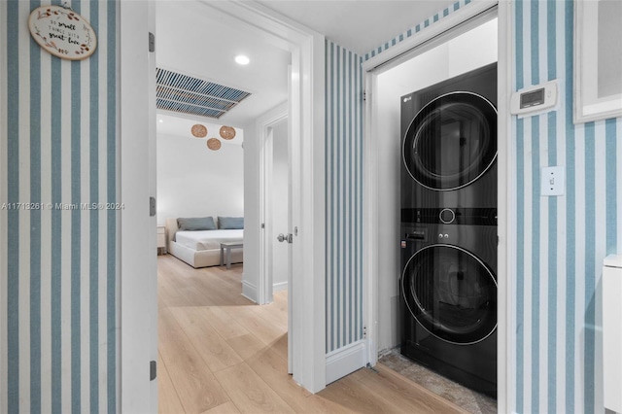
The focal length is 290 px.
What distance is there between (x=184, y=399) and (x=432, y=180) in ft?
6.59

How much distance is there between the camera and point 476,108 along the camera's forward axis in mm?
1730

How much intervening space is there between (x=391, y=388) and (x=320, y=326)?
578 millimetres

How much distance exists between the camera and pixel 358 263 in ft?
6.74

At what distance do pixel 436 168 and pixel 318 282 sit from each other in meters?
1.06

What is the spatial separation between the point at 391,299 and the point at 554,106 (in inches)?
64.6

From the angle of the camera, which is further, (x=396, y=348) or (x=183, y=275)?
(x=183, y=275)

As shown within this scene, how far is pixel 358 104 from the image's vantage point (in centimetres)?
205

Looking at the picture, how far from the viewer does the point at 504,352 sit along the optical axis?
4.47 feet

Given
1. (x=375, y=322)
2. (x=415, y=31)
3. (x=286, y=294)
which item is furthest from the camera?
(x=286, y=294)

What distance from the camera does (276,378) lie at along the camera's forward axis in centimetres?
191

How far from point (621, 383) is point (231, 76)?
2.83m

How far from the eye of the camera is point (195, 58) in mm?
2184

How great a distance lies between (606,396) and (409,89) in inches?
84.8

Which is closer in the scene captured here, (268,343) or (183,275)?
(268,343)

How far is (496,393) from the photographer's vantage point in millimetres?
1661

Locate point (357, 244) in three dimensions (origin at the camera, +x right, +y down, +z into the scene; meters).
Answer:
(0.32, 0.26, 2.05)

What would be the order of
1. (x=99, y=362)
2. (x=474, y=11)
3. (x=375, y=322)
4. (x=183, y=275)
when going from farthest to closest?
1. (x=183, y=275)
2. (x=375, y=322)
3. (x=474, y=11)
4. (x=99, y=362)

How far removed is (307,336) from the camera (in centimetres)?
179

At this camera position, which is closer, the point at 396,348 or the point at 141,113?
the point at 141,113

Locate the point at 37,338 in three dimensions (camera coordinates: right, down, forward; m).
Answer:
(-0.99, 0.48, 1.06)

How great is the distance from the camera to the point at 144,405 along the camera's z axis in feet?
4.10

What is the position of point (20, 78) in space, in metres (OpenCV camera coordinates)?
(-1.02, -0.45, 1.04)
